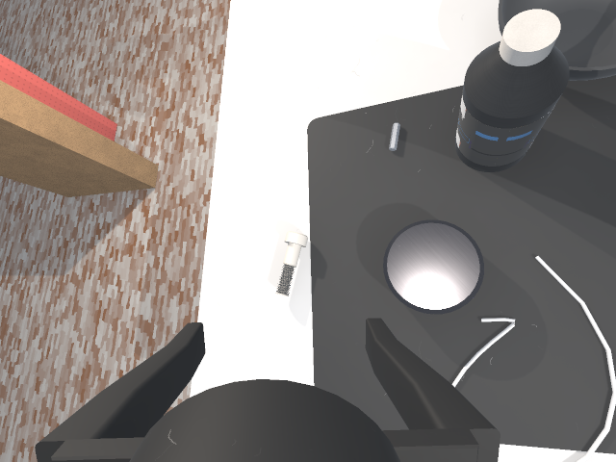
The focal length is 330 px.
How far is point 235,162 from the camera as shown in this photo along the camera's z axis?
43.8 cm

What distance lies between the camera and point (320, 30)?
0.440m

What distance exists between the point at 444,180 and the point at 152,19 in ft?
5.955

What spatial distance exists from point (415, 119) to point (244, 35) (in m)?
0.289

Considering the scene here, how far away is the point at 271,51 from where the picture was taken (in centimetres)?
45.9

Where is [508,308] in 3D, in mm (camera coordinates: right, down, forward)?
(180, 69, 298)

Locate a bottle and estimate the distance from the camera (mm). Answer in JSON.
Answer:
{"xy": [511, 92], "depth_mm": 227}

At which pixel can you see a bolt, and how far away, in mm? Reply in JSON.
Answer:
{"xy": [291, 260], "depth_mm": 358}

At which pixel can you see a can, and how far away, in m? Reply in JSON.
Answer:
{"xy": [433, 267], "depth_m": 0.294}

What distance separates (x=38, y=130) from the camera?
0.942m

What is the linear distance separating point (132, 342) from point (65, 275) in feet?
1.573

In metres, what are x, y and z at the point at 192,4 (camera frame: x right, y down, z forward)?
(-0.527, -1.038, 1.525)

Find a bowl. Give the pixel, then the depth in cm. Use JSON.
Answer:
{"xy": [577, 34], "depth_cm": 32.6}

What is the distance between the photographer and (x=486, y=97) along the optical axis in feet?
0.783

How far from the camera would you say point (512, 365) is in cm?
28.8

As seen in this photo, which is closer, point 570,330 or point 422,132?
point 570,330

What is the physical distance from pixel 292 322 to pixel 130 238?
3.921 feet

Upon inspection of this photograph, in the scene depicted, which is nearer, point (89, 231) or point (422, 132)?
point (422, 132)

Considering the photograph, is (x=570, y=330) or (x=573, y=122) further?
(x=573, y=122)

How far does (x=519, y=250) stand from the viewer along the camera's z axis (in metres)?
0.305

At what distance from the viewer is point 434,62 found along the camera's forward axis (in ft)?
1.231
